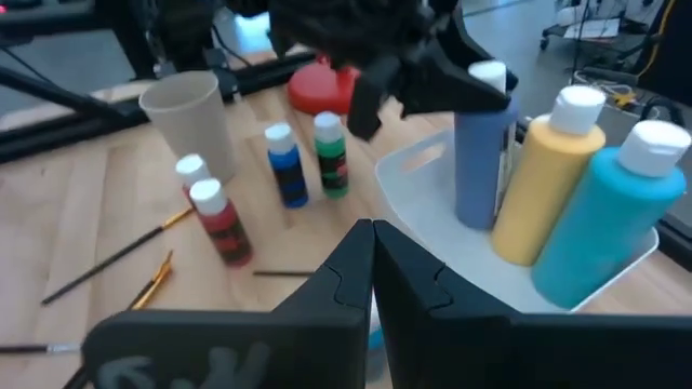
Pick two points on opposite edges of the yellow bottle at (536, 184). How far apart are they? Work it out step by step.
Physical span ≈ 16.4 cm
Edge pixels: (496, 253), (594, 88)
Apparent span = √((594 - 496)² + (253 - 88)²) = 192 px
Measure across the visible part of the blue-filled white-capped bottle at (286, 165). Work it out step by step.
Physical span ≈ 3.0 cm
Edge pixels: (272, 169), (299, 162)
Apparent span = √((299 - 272)² + (169 - 162)²) = 28 px
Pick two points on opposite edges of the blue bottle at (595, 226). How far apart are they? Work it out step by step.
Physical span ≈ 16.1 cm
Edge pixels: (542, 294), (677, 126)
Apparent span = √((677 - 542)² + (294 - 126)²) = 216 px
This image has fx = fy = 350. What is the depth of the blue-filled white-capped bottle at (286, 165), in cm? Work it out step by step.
Depth = focal length · physical span / apparent span = 350 · 3.0 / 28 = 37.5 cm
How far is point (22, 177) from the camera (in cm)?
50.6
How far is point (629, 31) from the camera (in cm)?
225.6
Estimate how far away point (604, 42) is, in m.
2.191
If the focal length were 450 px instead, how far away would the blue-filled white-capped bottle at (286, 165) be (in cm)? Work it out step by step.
Depth = focal length · physical span / apparent span = 450 · 3.0 / 28 = 48.2 cm
